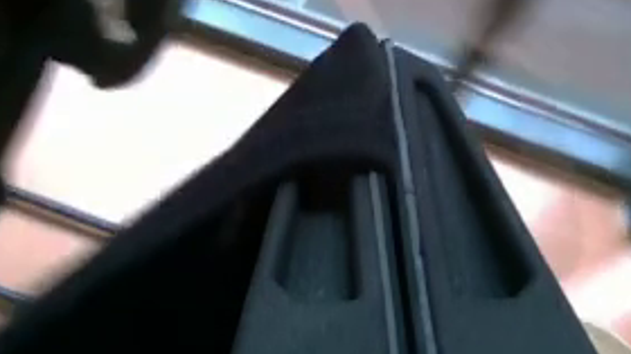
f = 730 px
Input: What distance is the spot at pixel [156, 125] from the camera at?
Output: Approx. 132.5 cm
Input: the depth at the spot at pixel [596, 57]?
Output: Approx. 136.7 cm
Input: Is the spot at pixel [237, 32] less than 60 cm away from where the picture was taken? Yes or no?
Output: No
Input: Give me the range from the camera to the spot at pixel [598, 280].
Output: Approx. 139.7 cm
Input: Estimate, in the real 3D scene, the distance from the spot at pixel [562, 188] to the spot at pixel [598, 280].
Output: Approx. 18.6 cm
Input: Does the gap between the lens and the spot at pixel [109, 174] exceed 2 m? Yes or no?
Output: No
